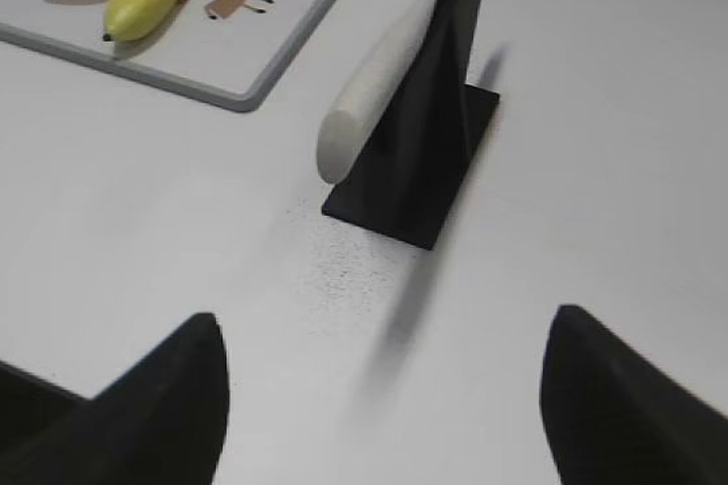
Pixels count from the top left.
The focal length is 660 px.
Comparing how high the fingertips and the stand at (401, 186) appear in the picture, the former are lower.
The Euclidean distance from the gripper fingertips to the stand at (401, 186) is 11.6 inches.
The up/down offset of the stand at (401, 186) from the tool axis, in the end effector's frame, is 3.0 inches down.
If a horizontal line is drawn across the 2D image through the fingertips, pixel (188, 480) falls below it.
